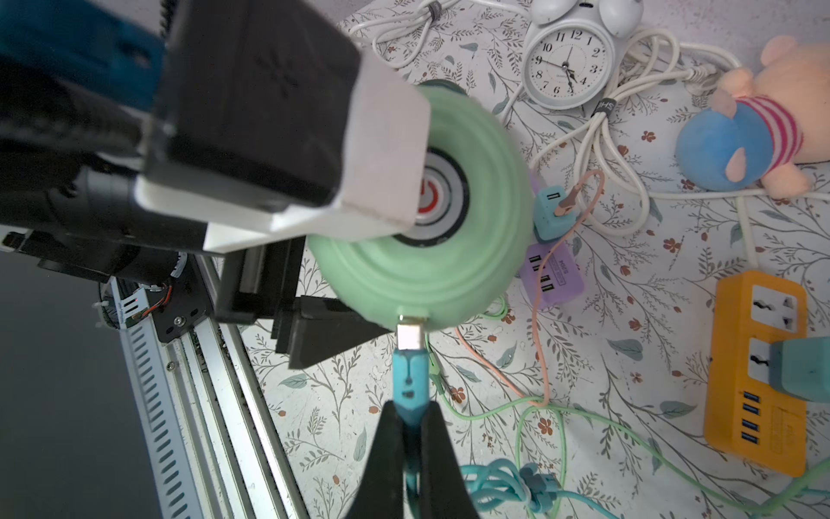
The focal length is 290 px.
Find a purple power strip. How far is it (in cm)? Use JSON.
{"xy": [563, 285], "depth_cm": 30.1}
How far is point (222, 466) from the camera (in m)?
0.316
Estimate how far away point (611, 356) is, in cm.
30.0
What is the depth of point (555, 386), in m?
0.299
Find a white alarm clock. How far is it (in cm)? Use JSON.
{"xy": [577, 33], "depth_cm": 32.5}
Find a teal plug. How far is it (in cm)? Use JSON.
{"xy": [554, 215], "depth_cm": 27.7}
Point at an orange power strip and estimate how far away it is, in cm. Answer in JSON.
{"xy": [742, 429], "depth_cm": 24.4}
